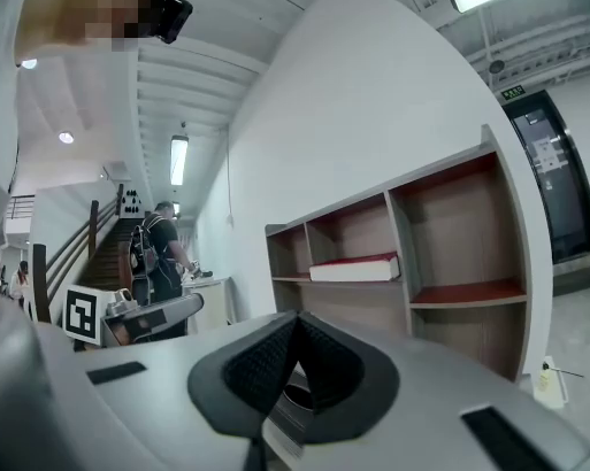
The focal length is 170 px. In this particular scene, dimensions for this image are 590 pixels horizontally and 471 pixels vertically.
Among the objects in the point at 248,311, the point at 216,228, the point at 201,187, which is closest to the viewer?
the point at 248,311

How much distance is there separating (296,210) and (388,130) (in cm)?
56.7

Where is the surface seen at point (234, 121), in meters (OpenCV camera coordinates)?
(-0.758, -1.405, 1.846)

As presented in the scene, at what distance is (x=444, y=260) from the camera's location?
36.9 centimetres

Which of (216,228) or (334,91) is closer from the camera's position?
(334,91)

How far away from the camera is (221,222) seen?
2303mm

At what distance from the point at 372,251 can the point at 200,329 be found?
1707mm

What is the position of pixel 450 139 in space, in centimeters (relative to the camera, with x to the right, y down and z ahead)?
(41.3, -25.5, 32.9)

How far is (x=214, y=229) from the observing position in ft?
8.862

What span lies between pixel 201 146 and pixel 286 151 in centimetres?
222.4

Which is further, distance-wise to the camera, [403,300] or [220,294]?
[220,294]

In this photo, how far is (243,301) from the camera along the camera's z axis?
5.603 ft

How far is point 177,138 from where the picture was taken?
5.445ft

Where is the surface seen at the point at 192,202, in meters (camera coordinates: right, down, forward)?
(-2.944, -0.931, 4.548)

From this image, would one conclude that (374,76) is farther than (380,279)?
Yes

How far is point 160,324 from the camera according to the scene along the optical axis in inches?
6.94

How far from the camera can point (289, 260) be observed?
918mm

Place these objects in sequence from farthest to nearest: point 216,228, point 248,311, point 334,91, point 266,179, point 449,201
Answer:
1. point 216,228
2. point 248,311
3. point 266,179
4. point 334,91
5. point 449,201

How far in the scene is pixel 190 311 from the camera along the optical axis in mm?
211

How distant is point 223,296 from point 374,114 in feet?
6.120

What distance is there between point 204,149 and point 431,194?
3.080 m

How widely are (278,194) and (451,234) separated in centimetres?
88.4

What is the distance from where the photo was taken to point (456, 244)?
0.343 m
